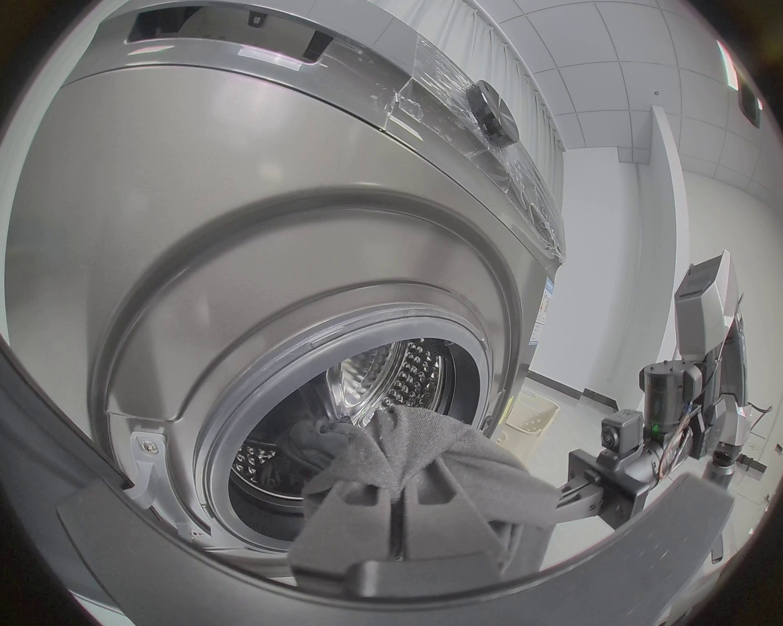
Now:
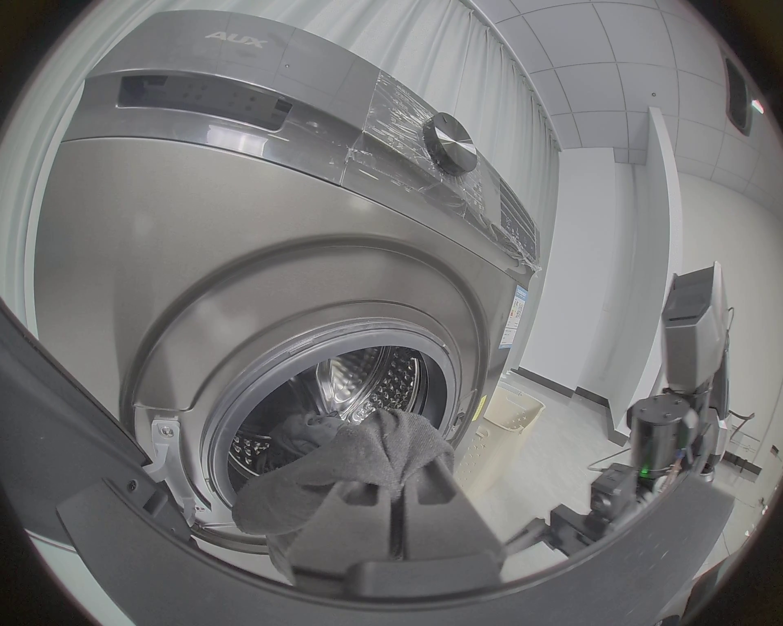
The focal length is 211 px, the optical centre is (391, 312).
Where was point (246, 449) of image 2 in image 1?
[249, 458]
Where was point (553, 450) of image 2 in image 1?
[564, 453]
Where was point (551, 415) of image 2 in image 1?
[562, 417]
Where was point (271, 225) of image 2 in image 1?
[297, 166]
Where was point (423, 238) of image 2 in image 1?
[469, 209]
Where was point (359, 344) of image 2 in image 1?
[397, 334]
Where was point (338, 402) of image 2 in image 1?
[348, 407]
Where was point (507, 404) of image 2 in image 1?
[522, 407]
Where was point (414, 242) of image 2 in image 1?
[461, 213]
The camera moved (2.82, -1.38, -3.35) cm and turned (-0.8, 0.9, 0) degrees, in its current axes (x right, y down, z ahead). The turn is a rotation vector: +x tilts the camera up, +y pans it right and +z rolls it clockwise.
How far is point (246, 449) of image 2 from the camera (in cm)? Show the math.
Same point in image 1: (249, 458)
Lens distortion: too large to triangulate
Estimated depth ≈ 35.8 cm
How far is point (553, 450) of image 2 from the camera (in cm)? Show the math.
Same point in image 1: (564, 453)
Lens distortion: too large to triangulate
Estimated depth ≈ 87.7 cm
